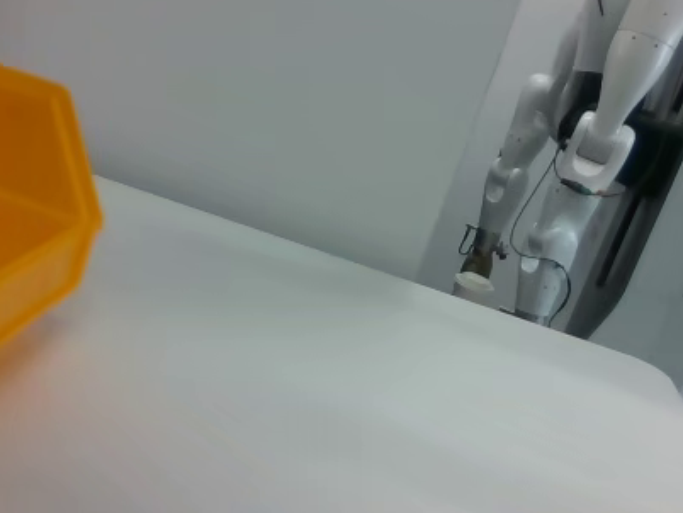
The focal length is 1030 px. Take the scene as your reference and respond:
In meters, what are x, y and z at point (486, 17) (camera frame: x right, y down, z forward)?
(0.111, -0.184, 0.811)

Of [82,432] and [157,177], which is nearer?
[82,432]

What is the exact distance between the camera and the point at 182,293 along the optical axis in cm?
64.0

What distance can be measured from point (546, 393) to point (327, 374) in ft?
0.55

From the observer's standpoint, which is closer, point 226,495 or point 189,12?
point 226,495

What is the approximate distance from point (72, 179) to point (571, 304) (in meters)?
1.69

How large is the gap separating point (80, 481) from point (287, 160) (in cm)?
47.5

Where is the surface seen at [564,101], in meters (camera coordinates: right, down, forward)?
(0.443, -0.310, 2.114)

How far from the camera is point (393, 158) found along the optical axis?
0.84 meters

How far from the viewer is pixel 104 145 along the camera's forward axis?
2.809ft

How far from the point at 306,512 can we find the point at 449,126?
457 millimetres

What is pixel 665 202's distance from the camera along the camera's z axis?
6.727ft

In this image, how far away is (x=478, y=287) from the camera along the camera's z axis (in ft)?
7.73

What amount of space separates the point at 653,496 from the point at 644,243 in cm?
154.5

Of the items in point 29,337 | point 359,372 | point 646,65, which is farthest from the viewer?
point 646,65

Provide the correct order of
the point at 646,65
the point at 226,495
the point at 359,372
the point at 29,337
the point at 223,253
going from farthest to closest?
1. the point at 646,65
2. the point at 223,253
3. the point at 359,372
4. the point at 29,337
5. the point at 226,495

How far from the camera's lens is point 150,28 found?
0.83 m

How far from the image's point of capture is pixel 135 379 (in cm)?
50.7

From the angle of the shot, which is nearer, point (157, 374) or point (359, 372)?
point (157, 374)

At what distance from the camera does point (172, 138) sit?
850 millimetres

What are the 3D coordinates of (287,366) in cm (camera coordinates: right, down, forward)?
(-3.0, 6.2, 58.3)

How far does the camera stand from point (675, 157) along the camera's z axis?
2.00 meters

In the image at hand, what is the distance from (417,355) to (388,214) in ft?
0.68
